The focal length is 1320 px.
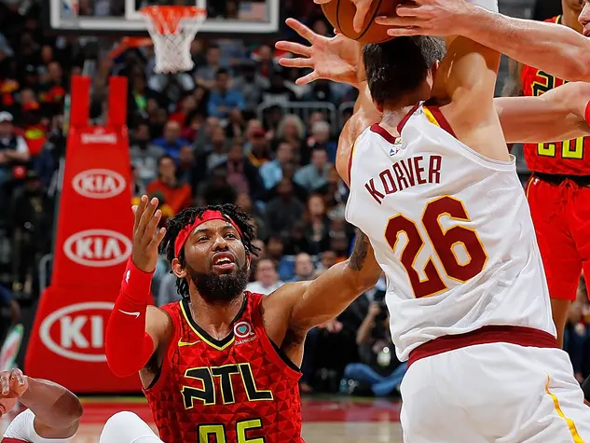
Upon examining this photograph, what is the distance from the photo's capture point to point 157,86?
19.6m

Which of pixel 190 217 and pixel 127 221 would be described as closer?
pixel 190 217

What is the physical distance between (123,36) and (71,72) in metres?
6.27

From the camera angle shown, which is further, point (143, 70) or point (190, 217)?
point (143, 70)

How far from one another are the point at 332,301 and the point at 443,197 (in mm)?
1135

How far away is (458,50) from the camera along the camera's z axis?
13.3 feet

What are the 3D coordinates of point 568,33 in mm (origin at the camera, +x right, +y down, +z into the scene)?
(851, -586, 4150)

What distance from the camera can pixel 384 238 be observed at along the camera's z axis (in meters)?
4.00

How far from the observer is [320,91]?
20.0 meters

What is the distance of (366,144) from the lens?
13.4 ft

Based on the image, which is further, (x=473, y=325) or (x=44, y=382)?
(x=44, y=382)

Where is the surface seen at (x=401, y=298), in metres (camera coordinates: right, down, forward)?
(0.32, 0.24, 4.01)

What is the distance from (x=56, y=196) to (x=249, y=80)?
16.2 feet

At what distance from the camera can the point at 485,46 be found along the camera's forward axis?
13.3ft

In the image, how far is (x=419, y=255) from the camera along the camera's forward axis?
3907 mm

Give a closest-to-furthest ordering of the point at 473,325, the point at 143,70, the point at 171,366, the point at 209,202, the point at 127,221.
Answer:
the point at 473,325
the point at 171,366
the point at 127,221
the point at 209,202
the point at 143,70

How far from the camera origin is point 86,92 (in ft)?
45.6

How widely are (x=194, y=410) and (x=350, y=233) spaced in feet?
37.9

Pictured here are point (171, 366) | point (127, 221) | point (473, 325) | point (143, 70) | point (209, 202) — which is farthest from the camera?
point (143, 70)

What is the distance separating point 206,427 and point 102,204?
8809mm

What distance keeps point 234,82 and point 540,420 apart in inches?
652

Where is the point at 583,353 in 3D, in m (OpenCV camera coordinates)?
(3.31, 1.51, 15.19)

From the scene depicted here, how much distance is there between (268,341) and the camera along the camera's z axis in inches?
196
